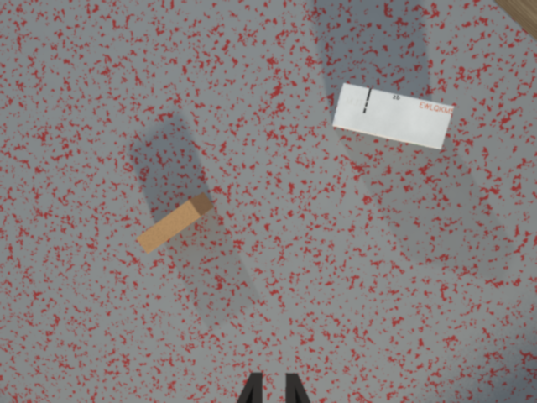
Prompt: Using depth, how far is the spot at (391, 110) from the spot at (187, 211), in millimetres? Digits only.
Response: 224

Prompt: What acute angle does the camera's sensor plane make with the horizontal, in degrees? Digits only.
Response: 13

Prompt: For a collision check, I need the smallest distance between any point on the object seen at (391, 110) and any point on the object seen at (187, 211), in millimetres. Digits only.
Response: 163

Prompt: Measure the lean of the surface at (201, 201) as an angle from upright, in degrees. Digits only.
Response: 0

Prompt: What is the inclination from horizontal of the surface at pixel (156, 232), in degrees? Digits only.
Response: 0

